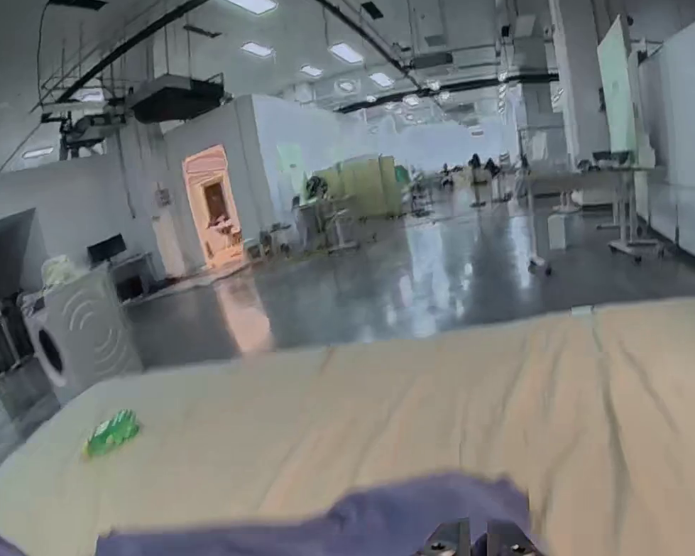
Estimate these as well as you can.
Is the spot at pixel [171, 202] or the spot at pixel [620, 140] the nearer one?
The spot at pixel [620, 140].

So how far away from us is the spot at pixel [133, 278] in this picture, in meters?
~7.24m.

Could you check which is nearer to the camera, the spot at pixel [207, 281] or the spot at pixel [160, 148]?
The spot at pixel [207, 281].

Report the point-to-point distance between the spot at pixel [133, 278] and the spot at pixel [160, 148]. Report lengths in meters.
~2.51m.

